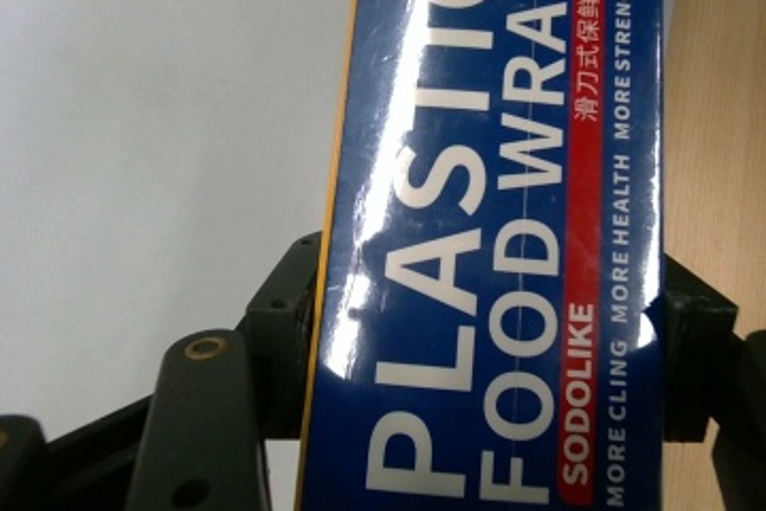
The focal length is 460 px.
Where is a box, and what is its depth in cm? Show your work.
Pixel: (486, 388)
Edges: (324, 255), (660, 255)
Size in pixels = 660 - 324 = 336 px
Real size: about 5.3 cm
Distance = focal length * real size / size in pixels = 460 * 5.3 / 336 = 7.3 cm
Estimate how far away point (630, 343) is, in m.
0.070
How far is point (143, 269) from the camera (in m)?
0.174
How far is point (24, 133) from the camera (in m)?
0.183
